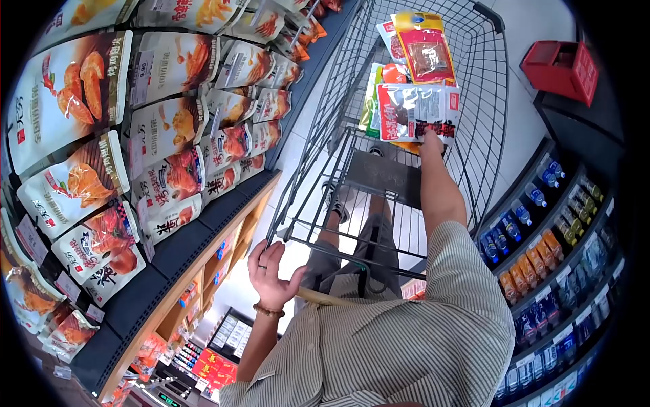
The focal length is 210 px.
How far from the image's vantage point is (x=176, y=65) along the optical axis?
0.307 meters

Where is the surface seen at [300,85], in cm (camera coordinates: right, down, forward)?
(-6.6, -63.3, 97.3)

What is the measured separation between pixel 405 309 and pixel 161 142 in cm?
61.8

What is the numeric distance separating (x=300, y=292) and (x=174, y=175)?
476 millimetres

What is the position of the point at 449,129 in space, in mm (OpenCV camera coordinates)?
(477, -262, 581)

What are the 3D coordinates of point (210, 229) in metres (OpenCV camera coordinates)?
(-0.443, 0.107, 0.820)

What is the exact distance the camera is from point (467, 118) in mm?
473

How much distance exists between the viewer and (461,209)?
0.334 meters

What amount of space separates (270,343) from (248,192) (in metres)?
0.845

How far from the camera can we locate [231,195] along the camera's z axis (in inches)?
39.64

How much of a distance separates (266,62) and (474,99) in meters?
0.710

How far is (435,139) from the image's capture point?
496 millimetres

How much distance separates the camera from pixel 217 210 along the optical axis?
0.904m

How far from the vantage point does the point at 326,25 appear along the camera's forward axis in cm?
76.5

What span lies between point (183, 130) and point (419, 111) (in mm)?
729

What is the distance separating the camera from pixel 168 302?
558mm

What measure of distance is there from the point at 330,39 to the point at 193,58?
0.784 m

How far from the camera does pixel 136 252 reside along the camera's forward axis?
0.468 m
